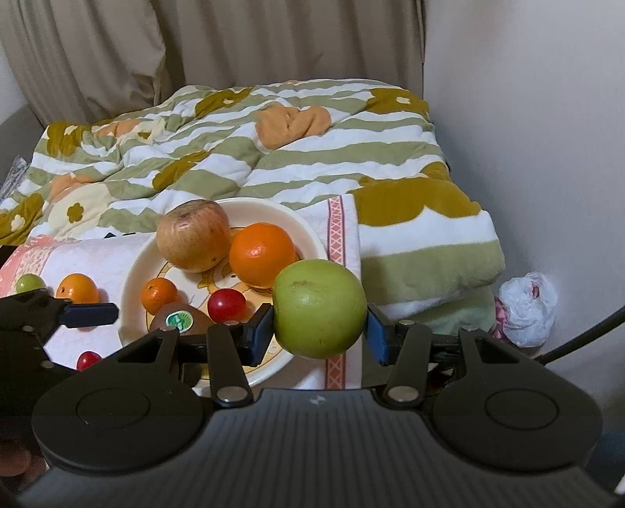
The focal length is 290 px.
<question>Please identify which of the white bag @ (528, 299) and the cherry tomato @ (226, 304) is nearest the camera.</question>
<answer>The cherry tomato</answer>
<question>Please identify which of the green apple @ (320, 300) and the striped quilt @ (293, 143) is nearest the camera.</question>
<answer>The green apple</answer>
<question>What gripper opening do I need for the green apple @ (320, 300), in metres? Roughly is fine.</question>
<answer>0.04 metres</answer>
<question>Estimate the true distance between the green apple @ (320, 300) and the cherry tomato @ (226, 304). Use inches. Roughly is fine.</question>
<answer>5 inches</answer>
